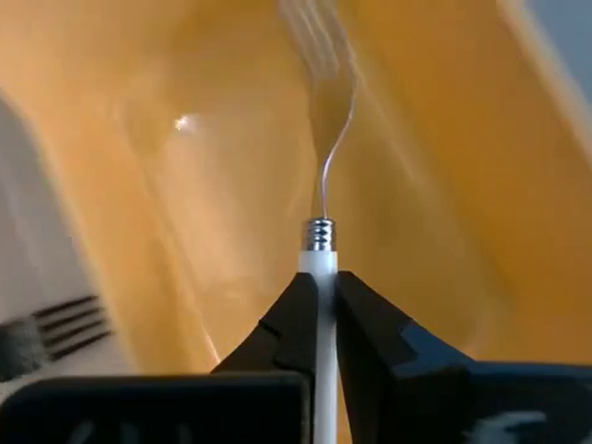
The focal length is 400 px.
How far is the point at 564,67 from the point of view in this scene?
175 mm

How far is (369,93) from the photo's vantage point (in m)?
0.166

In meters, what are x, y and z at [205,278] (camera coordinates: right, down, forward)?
(-0.038, 0.024, 0.166)

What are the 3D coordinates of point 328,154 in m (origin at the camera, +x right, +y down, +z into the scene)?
(0.014, -0.028, 0.168)

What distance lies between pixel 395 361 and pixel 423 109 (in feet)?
0.362

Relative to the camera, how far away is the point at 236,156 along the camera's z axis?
172mm

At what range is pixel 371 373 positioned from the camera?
6.7 cm

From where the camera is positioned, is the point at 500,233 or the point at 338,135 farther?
the point at 338,135

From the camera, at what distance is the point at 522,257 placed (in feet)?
0.437

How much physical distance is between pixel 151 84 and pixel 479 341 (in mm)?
171

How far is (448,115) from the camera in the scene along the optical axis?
13.6 cm

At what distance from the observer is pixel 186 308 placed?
6.48 inches

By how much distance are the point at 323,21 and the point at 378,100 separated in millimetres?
39

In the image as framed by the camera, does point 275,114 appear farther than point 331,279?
Yes

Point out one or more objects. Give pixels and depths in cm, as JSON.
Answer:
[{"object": "yellow bin", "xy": [193, 136], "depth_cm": 17.4}, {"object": "white-handled fork", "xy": [320, 185], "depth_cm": 16.7}]

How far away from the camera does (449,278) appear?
157 mm

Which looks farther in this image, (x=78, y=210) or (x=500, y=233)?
(x=78, y=210)
